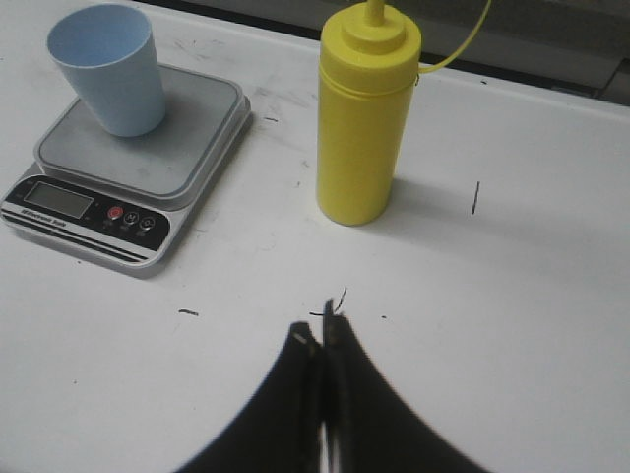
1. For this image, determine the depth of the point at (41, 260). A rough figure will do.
39 cm
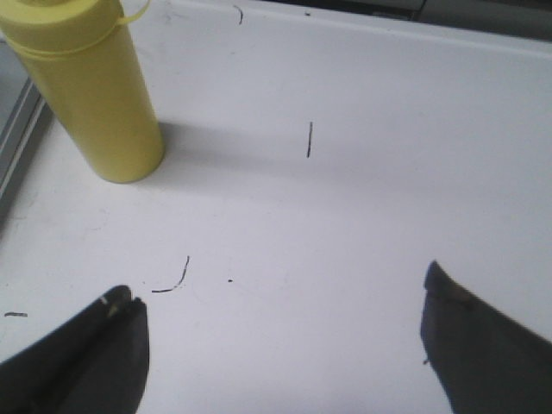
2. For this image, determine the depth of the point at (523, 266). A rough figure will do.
34 cm
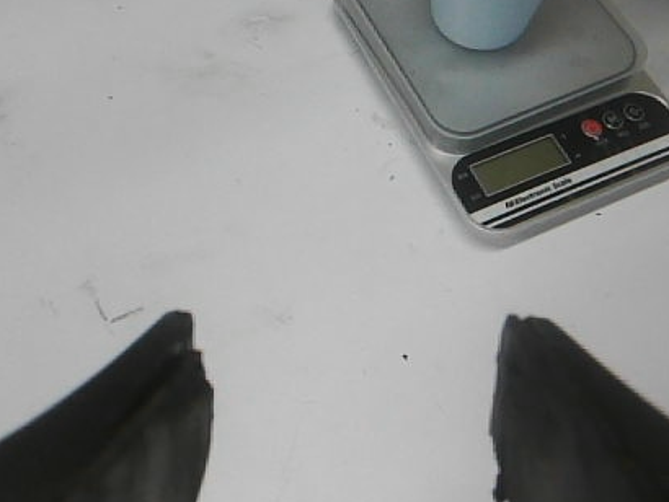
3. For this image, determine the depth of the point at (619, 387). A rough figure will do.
10 cm
